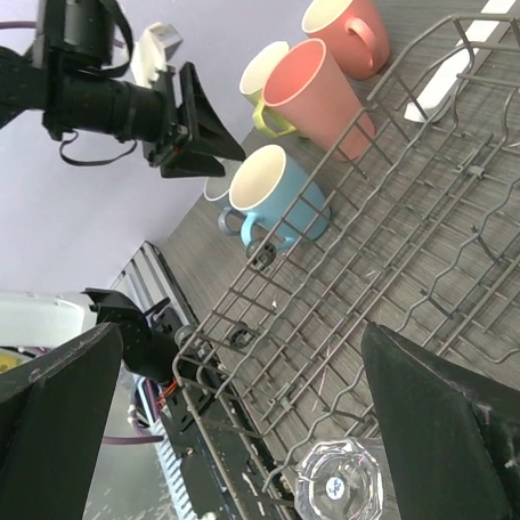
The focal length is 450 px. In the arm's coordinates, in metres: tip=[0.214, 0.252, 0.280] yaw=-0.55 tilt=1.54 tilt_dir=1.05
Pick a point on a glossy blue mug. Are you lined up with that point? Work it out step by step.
Glossy blue mug: at (279, 173)
Spot straight below the gripper: (493, 479)
Offset right in the image ≈ -0.102 m
Offset up in the image ≈ 0.327 m
Image right, in the arm's axes = (cos(yaw), sin(yaw)) = (cos(-0.55), sin(-0.55)) = (0.853, -0.523)
Image up, in the arm's axes = (-sin(yaw), cos(yaw)) = (0.523, 0.853)
Move = offset right × image right + offset up × image up = -0.102 × (0.853, -0.523) + 0.327 × (0.523, 0.853) = (0.084, 0.332) m
Goal = tip + move = (0.214, 0.252) + (0.084, 0.332) = (0.298, 0.584) m
Distance to move = √(0.084² + 0.332²) = 0.342 m
Lined up (within 0.02 m)? 0.342 ≥ 0.02, so no
